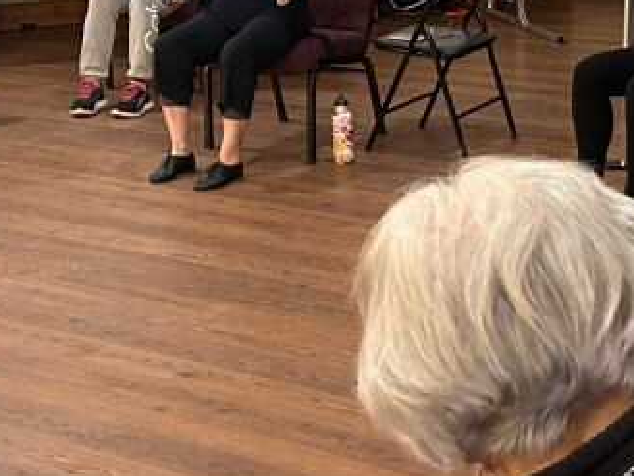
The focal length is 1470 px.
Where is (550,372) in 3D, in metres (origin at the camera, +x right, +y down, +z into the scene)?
(0.18, 0.10, 1.12)

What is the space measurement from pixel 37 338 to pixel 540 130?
2.65 m

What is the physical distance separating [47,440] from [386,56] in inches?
176

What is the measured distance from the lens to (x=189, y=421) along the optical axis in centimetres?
318

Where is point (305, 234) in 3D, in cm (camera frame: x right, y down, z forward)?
(-3, -1, 445)

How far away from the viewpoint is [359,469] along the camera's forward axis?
115 inches

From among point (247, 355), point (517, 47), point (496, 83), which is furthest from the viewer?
point (517, 47)

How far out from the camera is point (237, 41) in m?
5.13

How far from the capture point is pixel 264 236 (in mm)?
4435

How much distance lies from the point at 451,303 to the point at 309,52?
419 cm

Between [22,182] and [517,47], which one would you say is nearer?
[22,182]

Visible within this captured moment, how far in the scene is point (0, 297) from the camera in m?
3.97

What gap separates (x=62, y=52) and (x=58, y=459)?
15.6ft

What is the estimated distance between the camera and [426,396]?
3.78ft

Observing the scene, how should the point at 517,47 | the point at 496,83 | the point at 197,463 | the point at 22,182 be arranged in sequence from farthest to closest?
the point at 517,47 > the point at 496,83 > the point at 22,182 > the point at 197,463

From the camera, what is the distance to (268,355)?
3.52 meters

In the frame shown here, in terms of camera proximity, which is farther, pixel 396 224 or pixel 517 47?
pixel 517 47

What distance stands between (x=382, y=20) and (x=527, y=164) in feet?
23.8

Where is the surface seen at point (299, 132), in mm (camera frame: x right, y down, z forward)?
(-67, -415, 5736)

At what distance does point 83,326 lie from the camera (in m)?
3.74

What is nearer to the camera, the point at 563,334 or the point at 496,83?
the point at 563,334

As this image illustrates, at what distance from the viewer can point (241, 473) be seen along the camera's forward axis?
2.94 m

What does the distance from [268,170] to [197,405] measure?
79.2 inches
